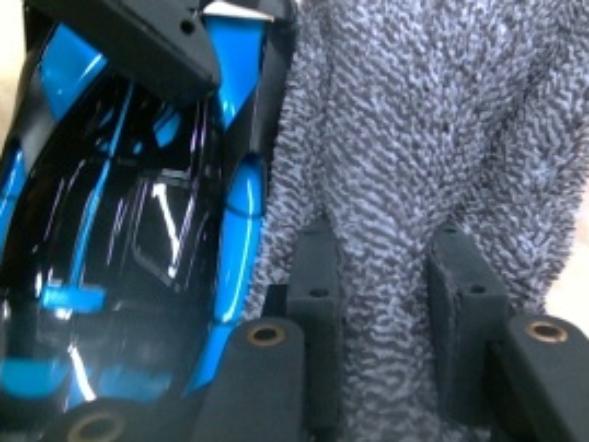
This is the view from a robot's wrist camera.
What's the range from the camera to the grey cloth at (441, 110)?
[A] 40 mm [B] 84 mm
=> [B] 84 mm
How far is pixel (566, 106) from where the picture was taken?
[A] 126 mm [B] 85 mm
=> [B] 85 mm
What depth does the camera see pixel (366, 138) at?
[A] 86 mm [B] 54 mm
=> [A] 86 mm
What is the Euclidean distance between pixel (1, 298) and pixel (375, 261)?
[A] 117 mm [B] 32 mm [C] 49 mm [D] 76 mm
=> [D] 76 mm
